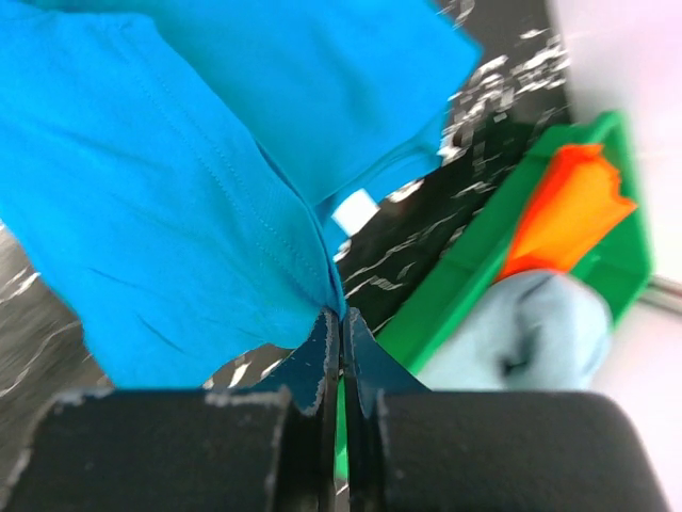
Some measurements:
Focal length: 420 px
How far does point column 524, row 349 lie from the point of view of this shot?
29.2 centimeters
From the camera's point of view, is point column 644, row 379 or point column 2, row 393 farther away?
Point column 644, row 379
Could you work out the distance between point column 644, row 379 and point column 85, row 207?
53.4 centimeters
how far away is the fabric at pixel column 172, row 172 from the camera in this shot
19.9 centimeters
